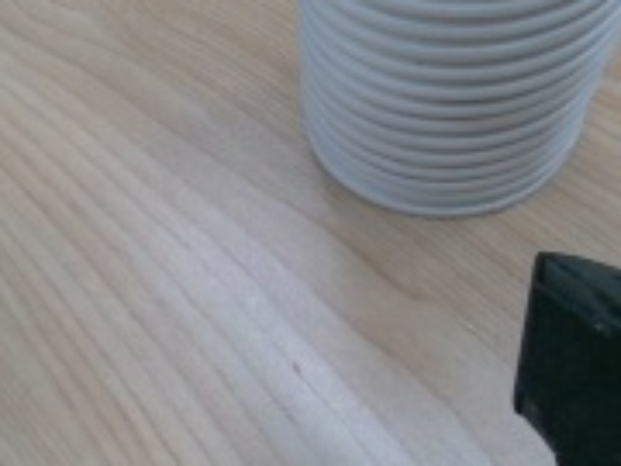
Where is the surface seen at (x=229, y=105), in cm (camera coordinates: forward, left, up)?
(22.3, 2.5, 3.8)

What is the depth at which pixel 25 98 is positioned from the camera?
0.230 metres

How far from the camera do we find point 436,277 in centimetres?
18.8

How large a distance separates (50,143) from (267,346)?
0.095 metres

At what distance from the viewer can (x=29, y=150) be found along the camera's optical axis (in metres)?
0.218

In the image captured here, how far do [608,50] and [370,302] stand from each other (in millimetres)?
76

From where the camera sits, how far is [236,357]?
17.9cm

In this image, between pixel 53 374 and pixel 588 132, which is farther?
pixel 588 132

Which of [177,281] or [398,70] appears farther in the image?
[177,281]

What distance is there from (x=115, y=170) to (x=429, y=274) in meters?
0.092

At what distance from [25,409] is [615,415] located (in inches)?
5.38

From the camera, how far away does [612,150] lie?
206mm

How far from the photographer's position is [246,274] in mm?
191

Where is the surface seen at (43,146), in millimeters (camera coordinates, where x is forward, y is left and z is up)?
(218, 81, 26)

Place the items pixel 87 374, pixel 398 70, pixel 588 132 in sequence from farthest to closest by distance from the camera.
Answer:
pixel 588 132
pixel 87 374
pixel 398 70

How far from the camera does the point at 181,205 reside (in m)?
0.204

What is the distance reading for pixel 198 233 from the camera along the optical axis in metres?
0.199

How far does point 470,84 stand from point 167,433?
0.100 m

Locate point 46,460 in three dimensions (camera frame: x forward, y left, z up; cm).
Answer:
(16.6, 6.1, -5.3)

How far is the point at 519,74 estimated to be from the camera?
0.159m

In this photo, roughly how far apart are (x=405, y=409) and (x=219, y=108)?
0.103 m

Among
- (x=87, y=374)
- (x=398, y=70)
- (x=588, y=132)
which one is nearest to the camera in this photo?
(x=398, y=70)

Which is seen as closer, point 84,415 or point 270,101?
point 84,415
